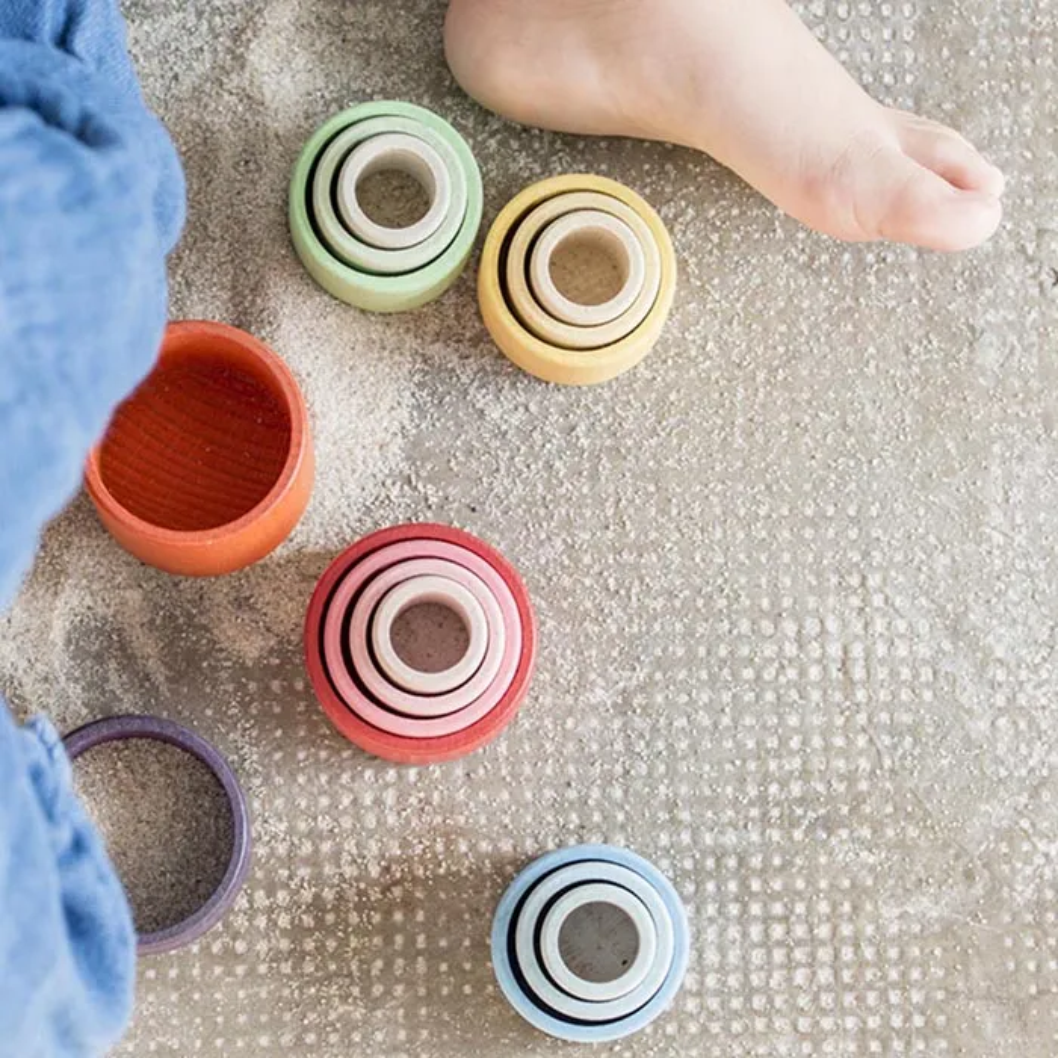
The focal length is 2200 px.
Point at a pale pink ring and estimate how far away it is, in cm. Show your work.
Location: (372, 706)
Opposite edges: (396, 733), (442, 540)
Size in pixels = √((442 − 396)² + (733 − 540)²) = 198 px
Real size ≈ 5.5 cm
Distance = focal length × real size / size in pixels = 2200 × 5.5 / 198 = 61.1 cm
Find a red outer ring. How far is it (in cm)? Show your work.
Location: (396, 741)
Opposite edges: (402, 526), (426, 762)
Size in pixels = √((426 − 402)² + (762 − 526)²) = 237 px
Real size ≈ 6.5 cm
Distance = focal length × real size / size in pixels = 2200 × 6.5 / 237 = 60.3 cm
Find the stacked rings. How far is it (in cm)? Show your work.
Location: (387, 679)
Opposite edges: (417, 525), (420, 761)
Size in pixels = √((420 − 417)² + (761 − 525)²) = 236 px
Real size ≈ 6.5 cm
Distance = focal length × real size / size in pixels = 2200 × 6.5 / 236 = 60.6 cm
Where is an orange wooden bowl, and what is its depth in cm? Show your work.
Location: (206, 454)
Opposite edges: (170, 572), (245, 333)
Size in pixels = √((245 − 170)² + (572 − 333)²) = 250 px
Real size ≈ 7.1 cm
Distance = focal length × real size / size in pixels = 2200 × 7.1 / 250 = 62.5 cm
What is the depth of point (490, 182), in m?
0.65
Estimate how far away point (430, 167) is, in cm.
62.4
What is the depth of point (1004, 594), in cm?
64.9
